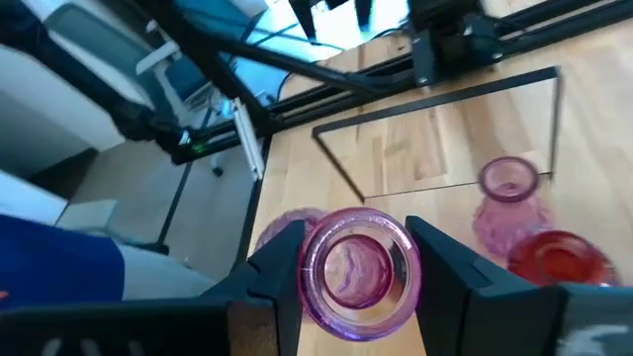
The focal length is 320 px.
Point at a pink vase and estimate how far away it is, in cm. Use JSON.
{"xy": [510, 214], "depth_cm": 23.4}
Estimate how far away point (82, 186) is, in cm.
312.3
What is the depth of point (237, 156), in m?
2.109
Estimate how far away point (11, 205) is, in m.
2.733
